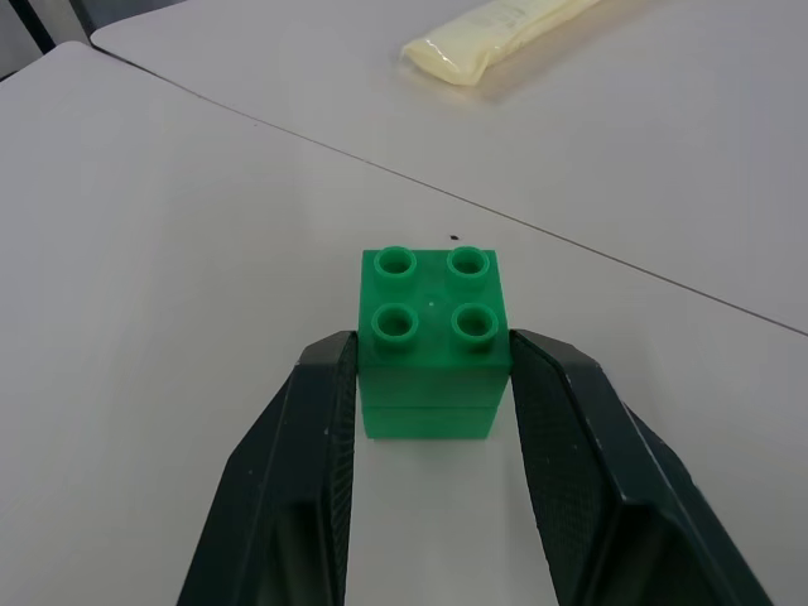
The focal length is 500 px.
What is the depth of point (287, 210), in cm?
18.6
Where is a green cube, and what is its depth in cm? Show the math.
Position in the image: (433, 322)
Edges: (434, 251), (434, 437)
Size in pixels = 437 - 251 = 186 px
Actual size: about 4.0 cm
Depth = focal length * actual size / size in pixels = 500 * 4.0 / 186 = 10.8 cm
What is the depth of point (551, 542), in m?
0.074
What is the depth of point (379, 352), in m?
0.095
